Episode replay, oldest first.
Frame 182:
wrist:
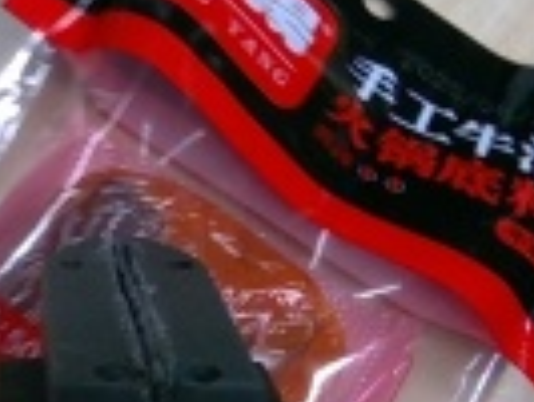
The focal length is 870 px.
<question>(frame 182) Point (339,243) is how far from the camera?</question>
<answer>15.6 centimeters</answer>
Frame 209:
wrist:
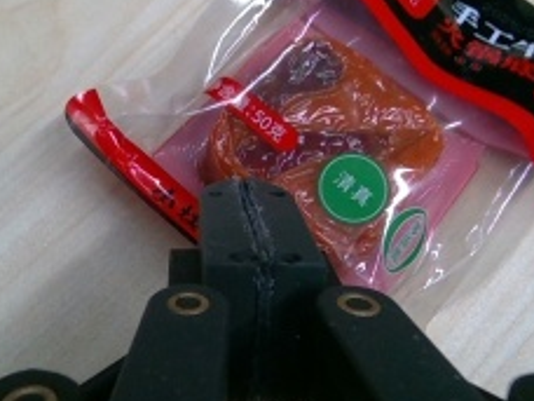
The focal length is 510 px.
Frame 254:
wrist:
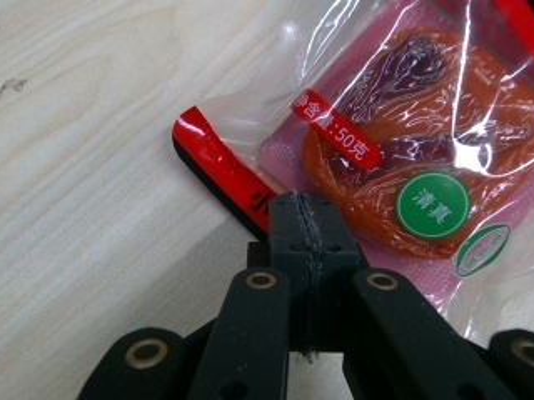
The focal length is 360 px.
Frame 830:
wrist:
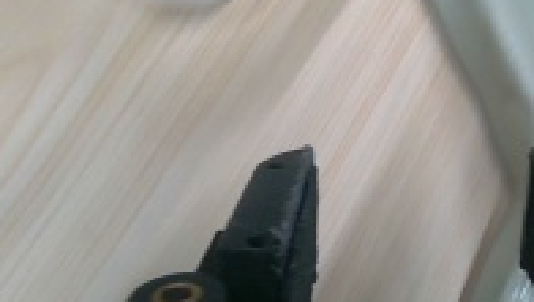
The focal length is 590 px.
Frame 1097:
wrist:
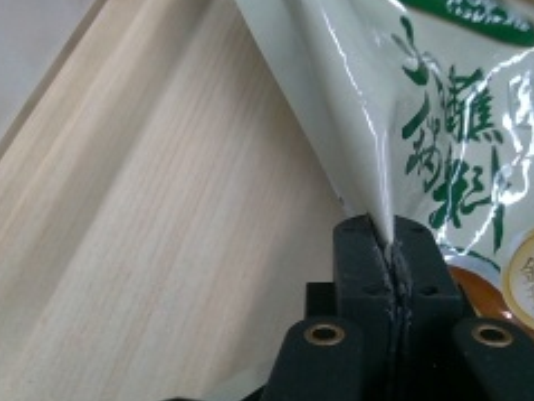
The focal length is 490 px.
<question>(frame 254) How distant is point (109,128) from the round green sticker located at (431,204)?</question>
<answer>10.5 centimeters</answer>
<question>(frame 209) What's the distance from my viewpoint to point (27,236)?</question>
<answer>13.4 centimeters</answer>
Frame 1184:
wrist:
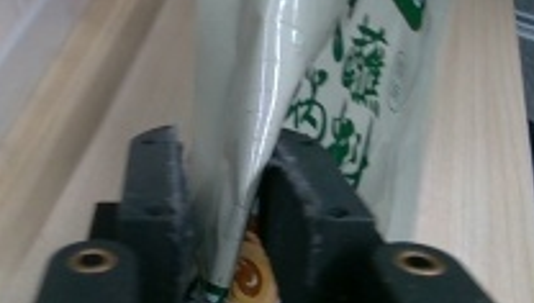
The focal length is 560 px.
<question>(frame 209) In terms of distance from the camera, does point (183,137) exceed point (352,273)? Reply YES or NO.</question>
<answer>YES</answer>
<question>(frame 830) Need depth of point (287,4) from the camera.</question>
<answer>18.2 centimeters</answer>
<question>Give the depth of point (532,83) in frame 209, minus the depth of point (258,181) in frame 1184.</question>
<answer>7.0 centimeters</answer>
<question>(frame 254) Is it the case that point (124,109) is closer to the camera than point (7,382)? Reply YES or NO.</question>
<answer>NO</answer>
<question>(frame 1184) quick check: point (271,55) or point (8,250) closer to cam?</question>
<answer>point (271,55)</answer>
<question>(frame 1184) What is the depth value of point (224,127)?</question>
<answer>9.2 centimeters</answer>
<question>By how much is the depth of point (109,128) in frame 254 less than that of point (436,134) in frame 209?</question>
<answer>2.9 centimeters</answer>
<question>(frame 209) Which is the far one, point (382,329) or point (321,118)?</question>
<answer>point (321,118)</answer>
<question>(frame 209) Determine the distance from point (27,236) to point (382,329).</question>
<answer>10.5 centimeters</answer>
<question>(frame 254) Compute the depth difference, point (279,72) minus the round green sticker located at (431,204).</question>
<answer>2.7 centimeters</answer>
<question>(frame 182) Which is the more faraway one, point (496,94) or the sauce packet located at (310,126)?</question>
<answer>point (496,94)</answer>
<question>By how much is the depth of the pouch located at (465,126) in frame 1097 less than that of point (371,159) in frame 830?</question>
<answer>3.6 centimeters</answer>
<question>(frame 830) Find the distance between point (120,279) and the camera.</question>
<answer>14.9 centimeters</answer>
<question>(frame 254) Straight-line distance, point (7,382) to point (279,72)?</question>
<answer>12.8 centimeters</answer>
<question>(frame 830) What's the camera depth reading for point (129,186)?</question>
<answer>15.9 centimeters</answer>
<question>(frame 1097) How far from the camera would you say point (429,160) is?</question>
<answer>10.5 centimeters</answer>
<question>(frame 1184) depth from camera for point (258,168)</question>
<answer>9.1 centimeters</answer>
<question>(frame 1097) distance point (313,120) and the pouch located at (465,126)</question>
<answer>4.8 centimeters</answer>
